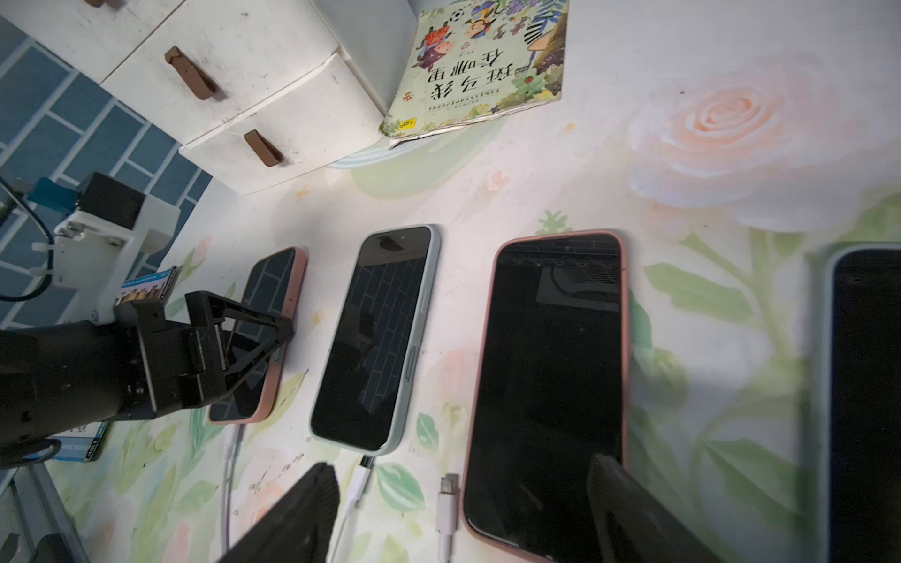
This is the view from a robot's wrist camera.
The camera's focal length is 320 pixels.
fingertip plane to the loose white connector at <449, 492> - 4 centimeters
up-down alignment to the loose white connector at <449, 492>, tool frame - 7 centimeters down
